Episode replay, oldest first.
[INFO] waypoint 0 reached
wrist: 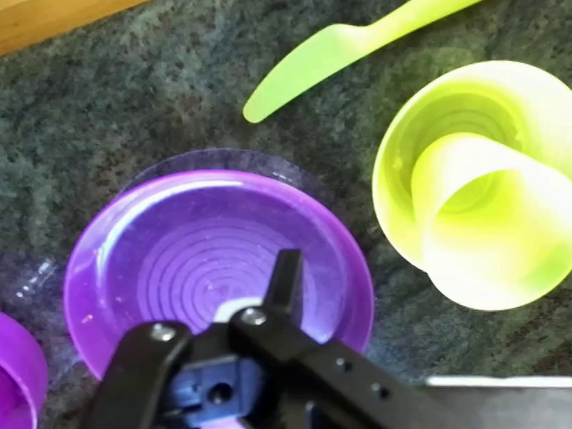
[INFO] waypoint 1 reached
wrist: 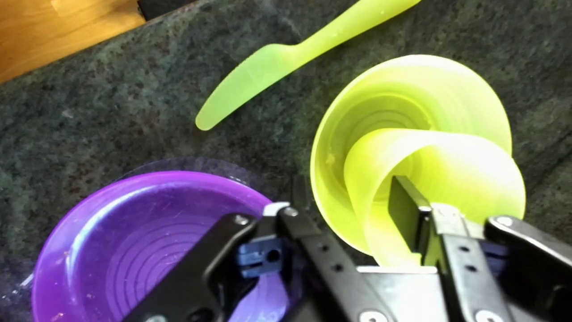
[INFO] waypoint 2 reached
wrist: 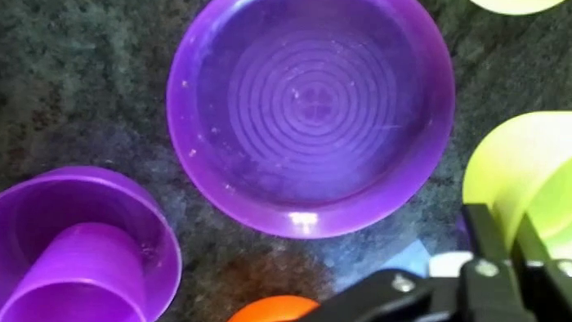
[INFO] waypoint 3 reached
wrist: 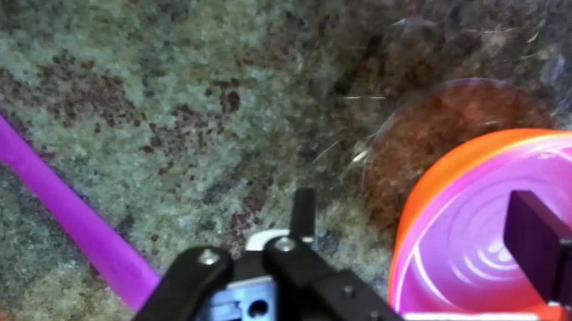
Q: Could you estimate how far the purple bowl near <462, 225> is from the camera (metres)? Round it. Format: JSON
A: {"value_m": 0.21}
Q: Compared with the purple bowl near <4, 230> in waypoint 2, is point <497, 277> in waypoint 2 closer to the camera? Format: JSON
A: {"value": true}
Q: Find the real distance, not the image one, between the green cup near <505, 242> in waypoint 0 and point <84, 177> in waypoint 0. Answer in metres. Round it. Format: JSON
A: {"value_m": 0.24}
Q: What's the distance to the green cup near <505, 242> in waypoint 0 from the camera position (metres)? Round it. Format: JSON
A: {"value_m": 0.28}
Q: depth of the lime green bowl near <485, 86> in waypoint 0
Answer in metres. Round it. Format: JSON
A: {"value_m": 0.28}
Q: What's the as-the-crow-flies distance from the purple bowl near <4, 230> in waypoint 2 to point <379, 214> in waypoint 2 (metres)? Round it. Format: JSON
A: {"value_m": 0.24}
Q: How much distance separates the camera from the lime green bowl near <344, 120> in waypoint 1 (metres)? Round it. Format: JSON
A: {"value_m": 0.22}
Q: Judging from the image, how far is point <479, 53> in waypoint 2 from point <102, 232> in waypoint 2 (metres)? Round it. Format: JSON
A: {"value_m": 0.28}
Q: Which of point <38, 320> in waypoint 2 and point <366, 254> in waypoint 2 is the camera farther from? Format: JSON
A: {"value": "point <366, 254> in waypoint 2"}
